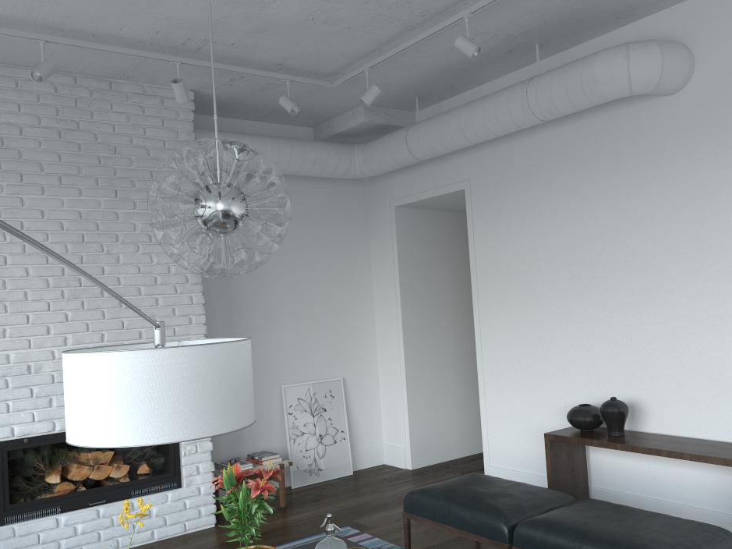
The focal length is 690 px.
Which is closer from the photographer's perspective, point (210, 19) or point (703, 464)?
point (210, 19)

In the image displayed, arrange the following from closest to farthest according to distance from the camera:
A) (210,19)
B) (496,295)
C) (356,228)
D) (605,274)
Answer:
(210,19)
(605,274)
(496,295)
(356,228)

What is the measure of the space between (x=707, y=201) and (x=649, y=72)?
828 millimetres

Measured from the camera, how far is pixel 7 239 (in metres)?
4.37

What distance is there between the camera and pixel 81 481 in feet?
14.8

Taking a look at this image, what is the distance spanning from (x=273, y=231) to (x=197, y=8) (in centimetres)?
185

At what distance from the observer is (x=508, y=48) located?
4.75m

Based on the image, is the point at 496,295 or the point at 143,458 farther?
the point at 496,295

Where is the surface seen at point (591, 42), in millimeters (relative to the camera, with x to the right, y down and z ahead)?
(1520, -1564, 4672)

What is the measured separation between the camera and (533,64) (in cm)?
508

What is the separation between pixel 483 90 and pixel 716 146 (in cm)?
198

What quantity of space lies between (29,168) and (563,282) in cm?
367

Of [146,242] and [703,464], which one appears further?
[146,242]

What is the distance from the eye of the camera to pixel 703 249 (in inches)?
160

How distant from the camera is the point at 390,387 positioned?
6572 millimetres

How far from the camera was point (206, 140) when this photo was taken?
264 cm

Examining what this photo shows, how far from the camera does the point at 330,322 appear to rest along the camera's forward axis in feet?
21.1

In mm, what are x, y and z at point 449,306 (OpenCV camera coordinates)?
(818, 318, 6771)

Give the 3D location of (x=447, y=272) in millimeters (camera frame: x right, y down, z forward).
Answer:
(797, -19, 6789)

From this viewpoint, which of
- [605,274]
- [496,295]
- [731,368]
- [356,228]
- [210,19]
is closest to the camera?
[210,19]

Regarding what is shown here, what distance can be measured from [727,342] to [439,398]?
3.08 metres

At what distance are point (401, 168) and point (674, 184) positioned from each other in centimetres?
267

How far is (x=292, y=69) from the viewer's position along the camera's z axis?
489 centimetres
